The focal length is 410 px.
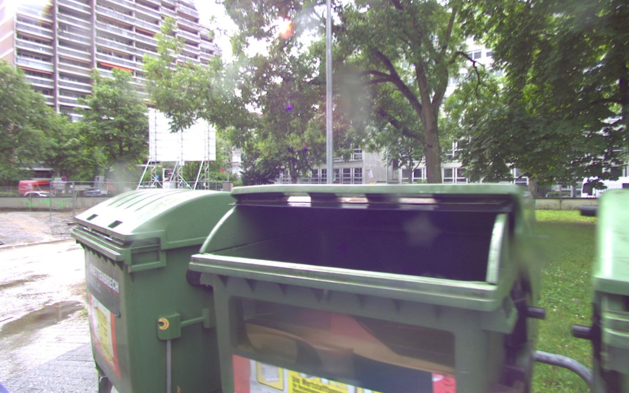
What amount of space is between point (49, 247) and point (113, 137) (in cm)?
2460

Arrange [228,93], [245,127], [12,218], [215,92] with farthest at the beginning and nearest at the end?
[12,218]
[245,127]
[228,93]
[215,92]

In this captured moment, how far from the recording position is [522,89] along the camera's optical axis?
14.8m

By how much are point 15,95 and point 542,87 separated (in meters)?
41.8

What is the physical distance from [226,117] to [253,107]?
4.05 feet

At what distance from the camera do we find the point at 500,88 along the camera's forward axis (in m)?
18.2

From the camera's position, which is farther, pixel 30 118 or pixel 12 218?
pixel 30 118

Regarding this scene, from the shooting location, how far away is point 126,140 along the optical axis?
35.3 meters

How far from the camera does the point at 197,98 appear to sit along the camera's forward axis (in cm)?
1002

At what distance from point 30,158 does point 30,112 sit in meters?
4.80

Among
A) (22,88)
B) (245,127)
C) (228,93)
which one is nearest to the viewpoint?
(228,93)

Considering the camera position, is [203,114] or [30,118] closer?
[203,114]

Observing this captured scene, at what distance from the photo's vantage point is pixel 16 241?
1188cm

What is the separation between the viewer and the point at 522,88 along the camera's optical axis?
14829 millimetres

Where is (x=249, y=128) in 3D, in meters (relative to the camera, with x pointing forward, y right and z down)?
(14.48, -2.34, -2.35)

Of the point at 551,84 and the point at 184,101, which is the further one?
the point at 551,84

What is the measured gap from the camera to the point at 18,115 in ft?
120

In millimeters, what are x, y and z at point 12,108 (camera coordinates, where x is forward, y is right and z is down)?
(36516, -27111, -7694)

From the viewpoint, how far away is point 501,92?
55.4ft

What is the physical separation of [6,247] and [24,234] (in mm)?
4003

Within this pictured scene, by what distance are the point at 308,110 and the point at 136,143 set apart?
23957 millimetres

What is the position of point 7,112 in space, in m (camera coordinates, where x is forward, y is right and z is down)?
(35.51, -26.77, -7.18)

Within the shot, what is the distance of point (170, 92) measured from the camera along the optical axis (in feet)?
30.6
